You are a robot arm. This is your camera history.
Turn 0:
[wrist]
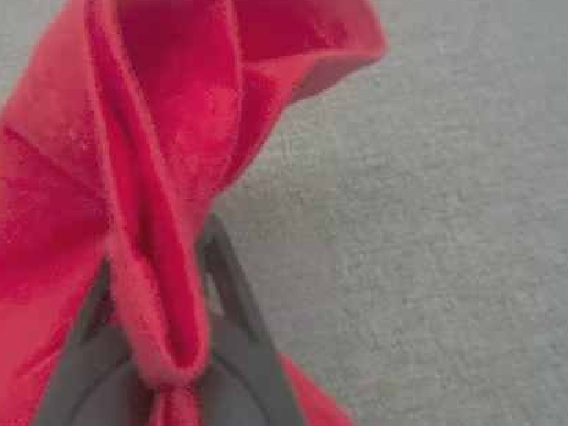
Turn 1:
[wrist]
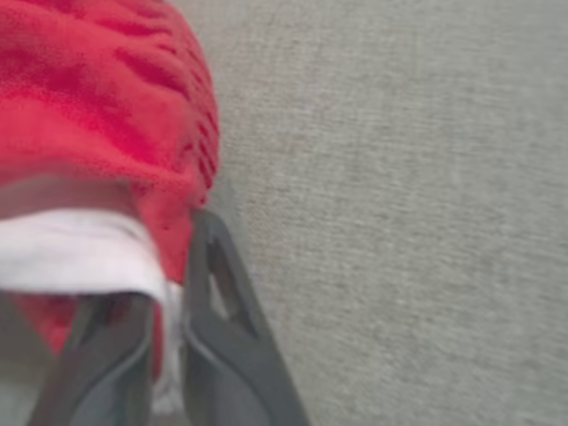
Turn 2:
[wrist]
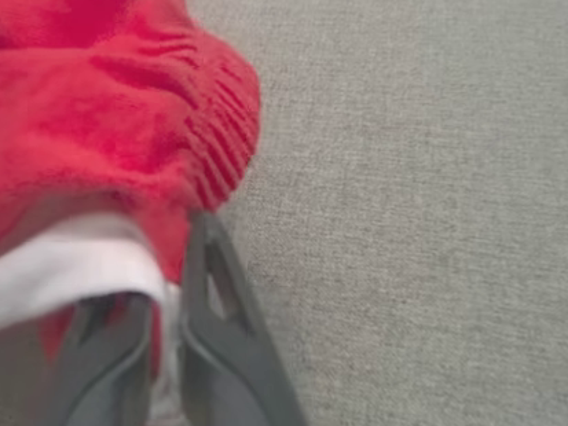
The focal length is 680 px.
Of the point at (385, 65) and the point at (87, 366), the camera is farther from the point at (385, 65).
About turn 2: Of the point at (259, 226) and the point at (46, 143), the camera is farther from the point at (259, 226).
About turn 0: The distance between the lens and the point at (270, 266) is 0.18 metres.
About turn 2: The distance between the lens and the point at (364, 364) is 0.18 metres.
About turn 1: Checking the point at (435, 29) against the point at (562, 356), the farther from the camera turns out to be the point at (435, 29).
